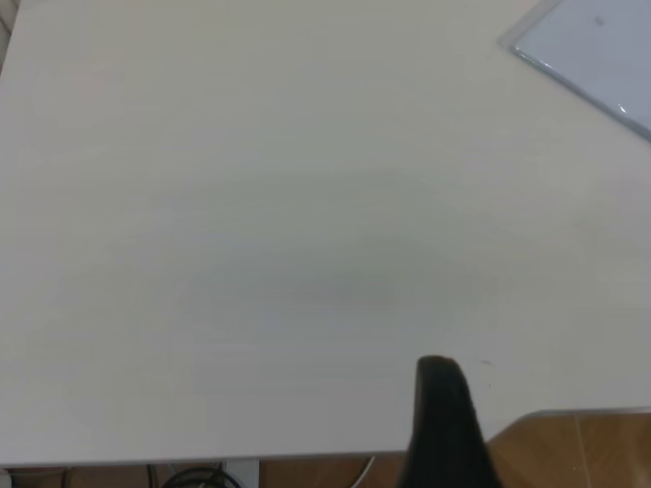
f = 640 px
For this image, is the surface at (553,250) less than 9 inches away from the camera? No
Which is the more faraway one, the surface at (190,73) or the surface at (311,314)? surface at (190,73)
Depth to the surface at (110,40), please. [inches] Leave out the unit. 23.9
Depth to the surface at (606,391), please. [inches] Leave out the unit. 17.5
